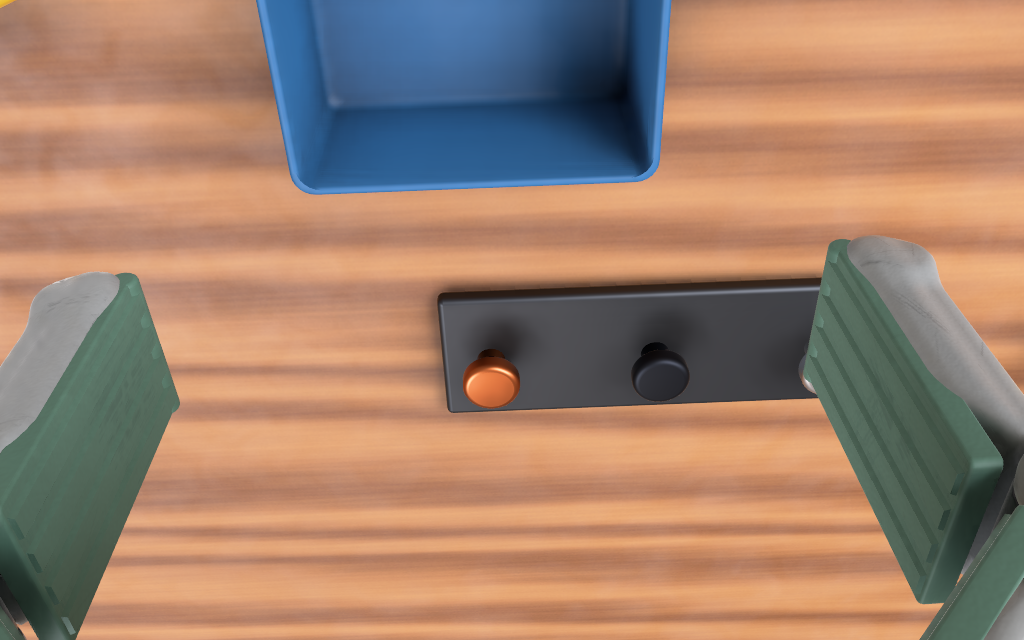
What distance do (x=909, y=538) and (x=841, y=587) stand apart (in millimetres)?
676

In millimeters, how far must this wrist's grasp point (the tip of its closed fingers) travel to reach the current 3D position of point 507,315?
405

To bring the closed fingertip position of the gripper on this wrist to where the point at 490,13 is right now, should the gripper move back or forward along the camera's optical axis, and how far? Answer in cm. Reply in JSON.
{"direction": "forward", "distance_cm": 30.4}

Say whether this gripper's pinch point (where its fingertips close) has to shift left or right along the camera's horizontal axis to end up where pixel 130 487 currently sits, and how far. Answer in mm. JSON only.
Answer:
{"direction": "left", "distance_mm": 47}

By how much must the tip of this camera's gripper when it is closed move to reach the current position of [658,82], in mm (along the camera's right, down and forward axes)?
(63, -97, 239)

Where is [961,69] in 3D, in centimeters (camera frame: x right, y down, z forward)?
(23.0, -12.8, 47.0)

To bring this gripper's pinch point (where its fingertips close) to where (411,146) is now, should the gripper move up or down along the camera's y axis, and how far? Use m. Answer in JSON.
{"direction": "up", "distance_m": 0.081}

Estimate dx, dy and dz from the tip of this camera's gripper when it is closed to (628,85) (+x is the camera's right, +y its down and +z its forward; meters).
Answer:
(0.062, -0.117, 0.320)

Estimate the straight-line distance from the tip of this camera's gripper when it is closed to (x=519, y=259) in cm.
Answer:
39.7

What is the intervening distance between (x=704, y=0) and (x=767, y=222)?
0.136 metres

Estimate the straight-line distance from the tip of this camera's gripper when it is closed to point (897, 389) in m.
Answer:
0.057

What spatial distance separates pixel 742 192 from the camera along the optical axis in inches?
20.06

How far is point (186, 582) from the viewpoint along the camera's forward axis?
0.700m

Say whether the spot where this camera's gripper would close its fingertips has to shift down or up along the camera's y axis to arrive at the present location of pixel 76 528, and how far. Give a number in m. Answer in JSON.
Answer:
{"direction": "down", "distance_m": 0.025}

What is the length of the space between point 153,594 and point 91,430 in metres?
0.665

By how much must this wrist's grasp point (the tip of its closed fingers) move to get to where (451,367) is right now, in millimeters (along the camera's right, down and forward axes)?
(-34, 29, 427)

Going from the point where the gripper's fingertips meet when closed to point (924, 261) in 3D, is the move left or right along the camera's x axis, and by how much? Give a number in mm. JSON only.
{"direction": "right", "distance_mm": 58}

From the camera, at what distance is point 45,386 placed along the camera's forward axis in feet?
0.355

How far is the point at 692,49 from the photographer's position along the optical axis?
1.509 ft

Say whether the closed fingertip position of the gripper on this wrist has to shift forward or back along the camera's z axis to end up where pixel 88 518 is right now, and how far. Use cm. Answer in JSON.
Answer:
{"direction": "back", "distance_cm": 2.5}
